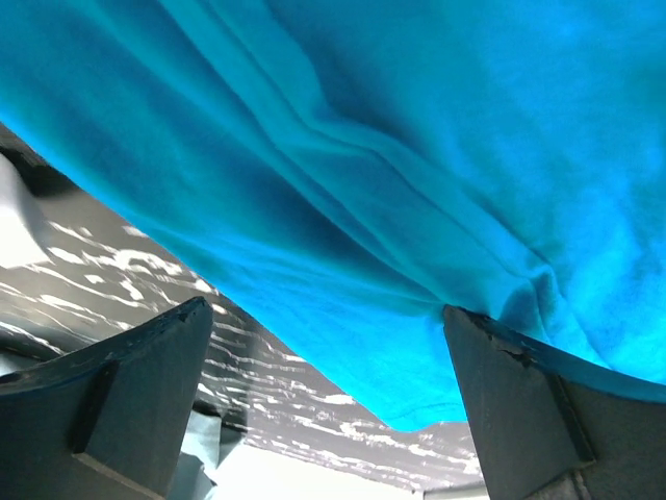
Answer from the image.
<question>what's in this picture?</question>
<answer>a close-up of bright blue fabric with a hem running across it, with two dark gripper fingers at the bottom and a dark, white-streaked surface underneath.</answer>
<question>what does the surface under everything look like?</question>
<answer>dark with wavy white streaks</answer>
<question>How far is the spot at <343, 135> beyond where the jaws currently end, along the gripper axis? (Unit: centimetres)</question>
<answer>0.9</answer>
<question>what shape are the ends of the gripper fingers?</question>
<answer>blocky, with flat faces</answer>
